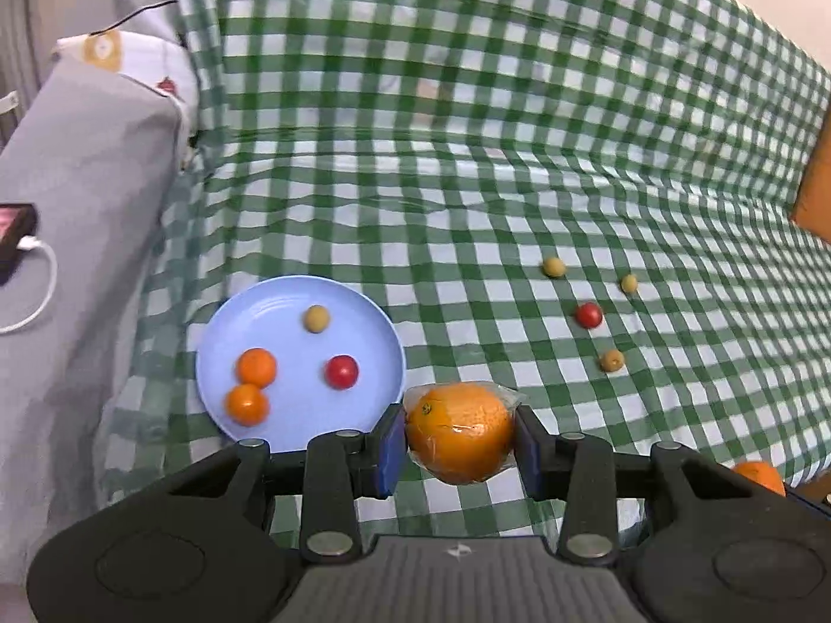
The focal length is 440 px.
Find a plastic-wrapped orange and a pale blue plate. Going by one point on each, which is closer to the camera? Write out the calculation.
Plastic-wrapped orange: pixel (459, 430), depth ≈ 12.5 cm
Pale blue plate: pixel (265, 315), depth ≈ 40.6 cm
Compare the depths: 12.5 < 40.6
Closer: plastic-wrapped orange
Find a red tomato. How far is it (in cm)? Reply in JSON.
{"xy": [341, 368], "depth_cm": 37.9}
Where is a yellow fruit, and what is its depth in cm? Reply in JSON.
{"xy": [555, 267], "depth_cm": 55.2}
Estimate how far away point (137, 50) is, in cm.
38.9
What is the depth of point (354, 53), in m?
0.545
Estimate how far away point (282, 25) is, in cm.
48.0
